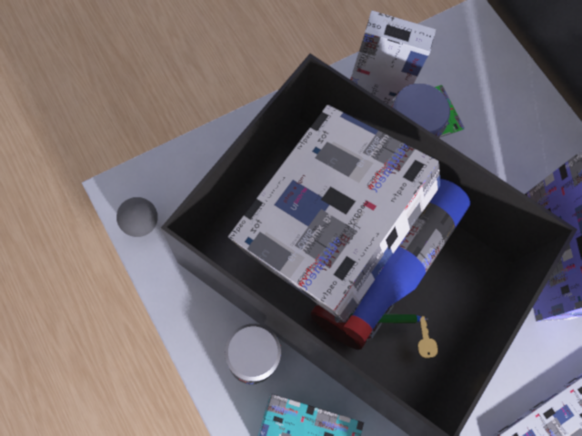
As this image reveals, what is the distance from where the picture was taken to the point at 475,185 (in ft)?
2.463

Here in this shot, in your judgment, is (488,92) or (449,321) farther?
(488,92)

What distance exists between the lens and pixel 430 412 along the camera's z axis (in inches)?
29.21

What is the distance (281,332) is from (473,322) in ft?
0.938

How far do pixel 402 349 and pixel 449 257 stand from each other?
15.6cm

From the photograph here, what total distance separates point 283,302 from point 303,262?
0.584ft

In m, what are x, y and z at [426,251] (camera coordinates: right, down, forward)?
(0.166, 0.040, 0.699)

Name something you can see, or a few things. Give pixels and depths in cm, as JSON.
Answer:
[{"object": "ball", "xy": [136, 216], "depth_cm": 78.2}, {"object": "bottle", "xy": [410, 258], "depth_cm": 69.0}]

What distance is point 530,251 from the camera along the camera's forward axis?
31.35 inches

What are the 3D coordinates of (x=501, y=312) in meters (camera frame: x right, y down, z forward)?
(0.273, 0.122, 0.745)

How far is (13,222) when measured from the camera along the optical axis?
1711mm

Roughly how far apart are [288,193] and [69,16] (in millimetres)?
1603

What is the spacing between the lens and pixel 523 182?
90.2cm

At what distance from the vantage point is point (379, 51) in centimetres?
79.2

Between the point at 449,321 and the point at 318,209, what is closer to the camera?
the point at 318,209

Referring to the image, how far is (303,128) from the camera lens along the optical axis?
90.0cm

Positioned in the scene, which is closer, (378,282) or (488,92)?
(378,282)

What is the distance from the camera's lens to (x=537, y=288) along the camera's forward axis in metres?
0.674
